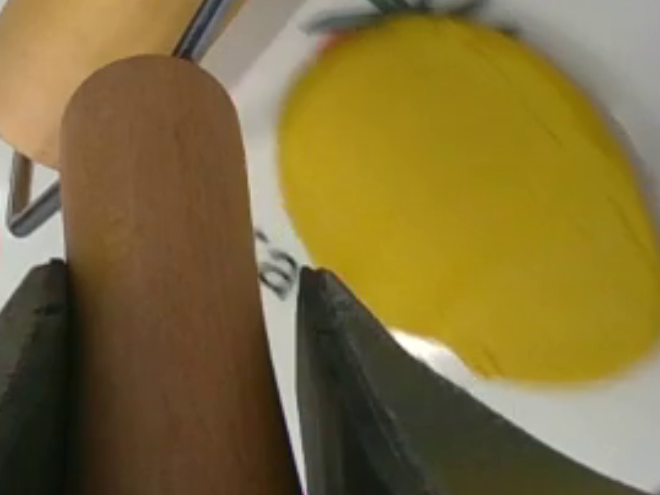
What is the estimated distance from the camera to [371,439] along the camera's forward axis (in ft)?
0.297

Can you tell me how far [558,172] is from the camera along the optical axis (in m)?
0.210

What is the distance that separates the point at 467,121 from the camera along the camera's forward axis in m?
0.211

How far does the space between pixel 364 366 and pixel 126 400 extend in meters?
0.027

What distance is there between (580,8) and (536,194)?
37 mm

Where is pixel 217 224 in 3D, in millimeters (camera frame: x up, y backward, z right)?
(3, -133, -14)

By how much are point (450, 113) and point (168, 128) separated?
8.7 cm

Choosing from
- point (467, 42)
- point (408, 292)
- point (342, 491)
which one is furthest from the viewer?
point (408, 292)

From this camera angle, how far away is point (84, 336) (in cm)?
12.2

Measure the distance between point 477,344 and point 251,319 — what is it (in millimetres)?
114

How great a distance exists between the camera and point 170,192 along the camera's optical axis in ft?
0.433

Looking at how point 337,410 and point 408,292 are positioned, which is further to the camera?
point 408,292

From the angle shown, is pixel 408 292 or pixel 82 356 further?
pixel 408 292

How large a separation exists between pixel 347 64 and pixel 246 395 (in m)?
0.114

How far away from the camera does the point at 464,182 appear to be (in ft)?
0.711

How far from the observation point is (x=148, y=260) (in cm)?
12.5

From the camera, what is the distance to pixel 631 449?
0.239m

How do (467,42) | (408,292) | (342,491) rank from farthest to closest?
(408,292), (467,42), (342,491)

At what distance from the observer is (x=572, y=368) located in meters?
0.227

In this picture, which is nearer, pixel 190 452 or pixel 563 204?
pixel 190 452

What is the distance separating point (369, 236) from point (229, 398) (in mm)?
118

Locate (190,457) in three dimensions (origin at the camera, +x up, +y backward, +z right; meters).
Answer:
(-0.021, -0.109, -0.015)

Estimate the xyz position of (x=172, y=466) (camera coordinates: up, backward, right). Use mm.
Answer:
(-22, -108, -16)
